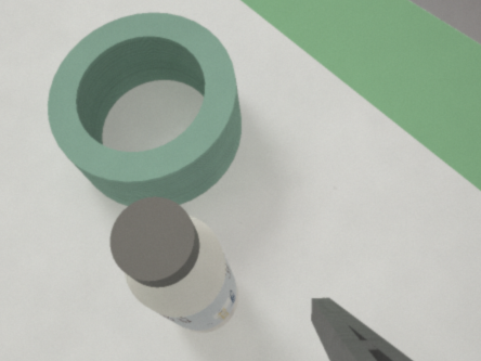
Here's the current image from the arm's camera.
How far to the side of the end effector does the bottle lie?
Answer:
Right by 0.7 cm.
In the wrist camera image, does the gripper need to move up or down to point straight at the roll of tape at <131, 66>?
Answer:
Up.
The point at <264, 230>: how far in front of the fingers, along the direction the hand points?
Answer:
17.3 cm.
